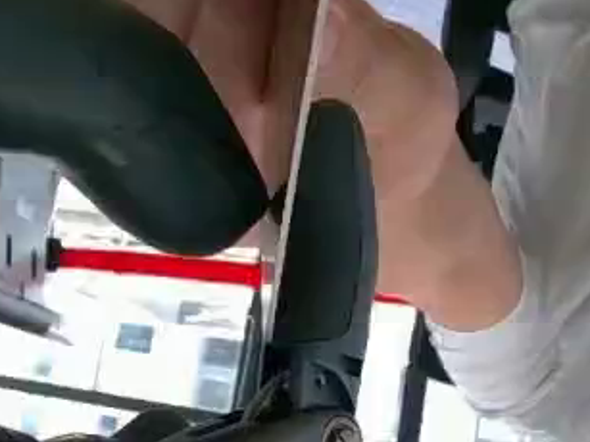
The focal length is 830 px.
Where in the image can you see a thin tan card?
(300, 29)

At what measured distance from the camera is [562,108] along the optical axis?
2.717 feet

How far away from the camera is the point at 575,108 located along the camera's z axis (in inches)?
32.16

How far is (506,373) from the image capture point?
757 mm

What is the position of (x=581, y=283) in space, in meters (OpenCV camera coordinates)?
(0.257, 0.057, 0.752)

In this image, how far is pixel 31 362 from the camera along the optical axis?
3.77 metres

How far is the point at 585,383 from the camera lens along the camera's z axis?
2.449 ft

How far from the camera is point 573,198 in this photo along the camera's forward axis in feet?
2.60

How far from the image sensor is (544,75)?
0.86 metres

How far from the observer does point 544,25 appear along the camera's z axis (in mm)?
870
